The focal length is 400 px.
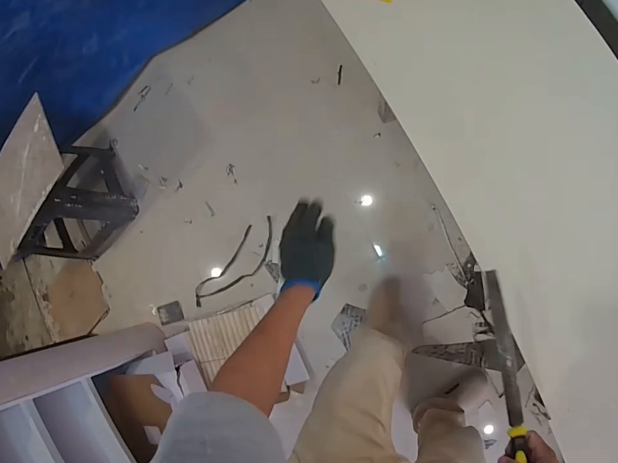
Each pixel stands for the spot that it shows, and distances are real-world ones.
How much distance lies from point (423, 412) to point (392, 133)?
83.8 cm

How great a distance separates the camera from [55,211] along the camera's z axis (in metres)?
1.108

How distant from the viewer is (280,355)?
49.1cm

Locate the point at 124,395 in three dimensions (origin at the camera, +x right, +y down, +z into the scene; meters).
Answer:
(-0.628, 0.536, 1.148)

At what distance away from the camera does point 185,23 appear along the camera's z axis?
4.209 feet

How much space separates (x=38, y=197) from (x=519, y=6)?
1.353 meters

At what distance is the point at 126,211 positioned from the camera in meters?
1.393

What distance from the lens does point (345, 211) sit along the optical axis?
1234mm

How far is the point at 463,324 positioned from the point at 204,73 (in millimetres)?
1246

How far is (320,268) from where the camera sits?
605mm

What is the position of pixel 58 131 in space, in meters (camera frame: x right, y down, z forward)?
(-1.056, -0.407, 1.390)

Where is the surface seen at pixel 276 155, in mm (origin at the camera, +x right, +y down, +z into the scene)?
(-105, -242, 1266)

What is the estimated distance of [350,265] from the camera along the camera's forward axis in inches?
48.39

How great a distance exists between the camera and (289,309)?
537mm

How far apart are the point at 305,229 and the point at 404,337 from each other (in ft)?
1.966

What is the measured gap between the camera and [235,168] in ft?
4.347
